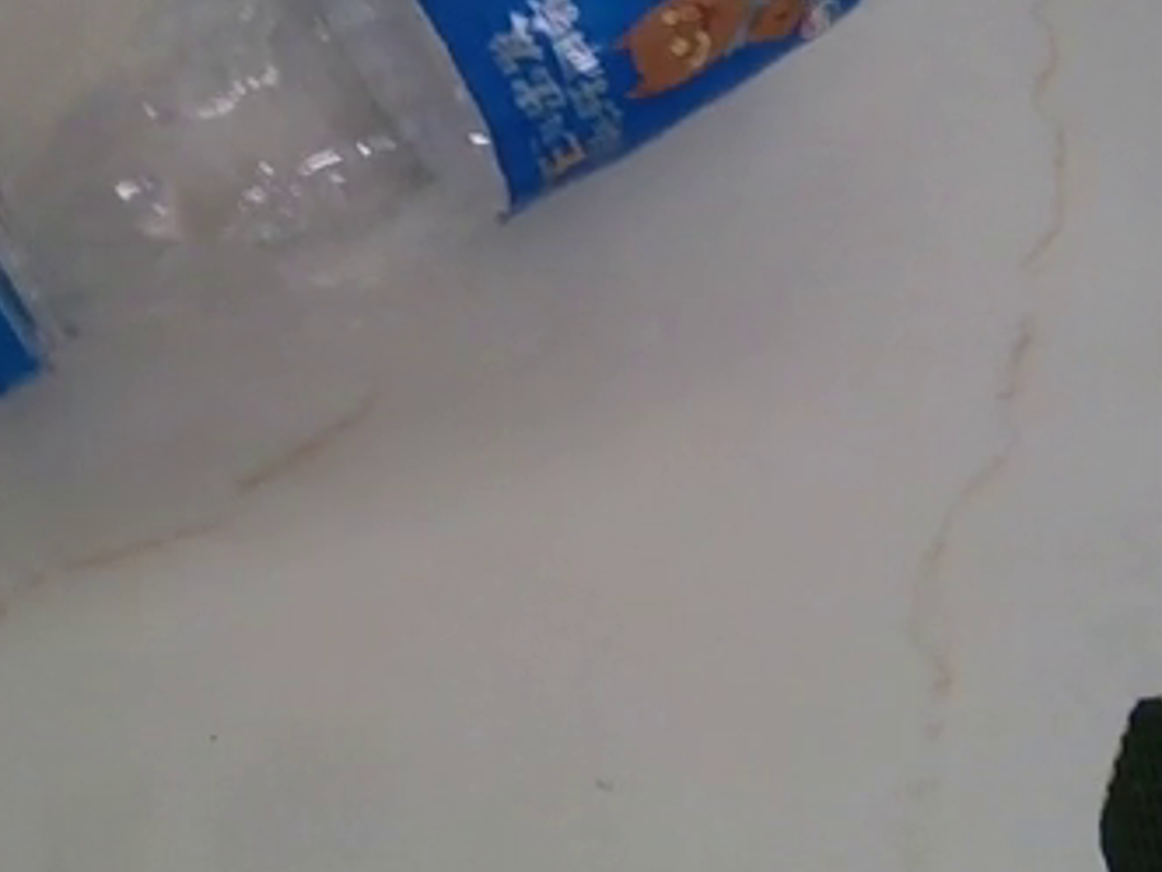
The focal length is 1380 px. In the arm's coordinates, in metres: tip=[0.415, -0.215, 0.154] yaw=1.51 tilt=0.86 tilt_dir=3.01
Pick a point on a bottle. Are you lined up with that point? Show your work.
Bottle: at (411, 50)
Going straight down, the gripper lands at: (354, 815)
Offset right in the image ≈ 0.006 m
Offset up in the image ≈ 0.107 m
Image right, in the arm's axes = (cos(yaw), sin(yaw)) = (cos(1.51), sin(1.51)) = (0.061, 0.998)
Image up, in the arm's axes = (-sin(yaw), cos(yaw)) = (-0.998, 0.061)
Move = offset right * image right + offset up * image up = 0.006 * (0.061, 0.998) + 0.107 * (-0.998, 0.061) = (-0.106, 0.013) m
New position = tip + move = (0.415, -0.215) + (-0.106, 0.013) = (0.309, -0.202) m
Distance to move = sqrt((-0.106)^2 + 0.013^2) = 0.107 m
Lined up (within 0.02 m)? 0.107 >= 0.02, so no
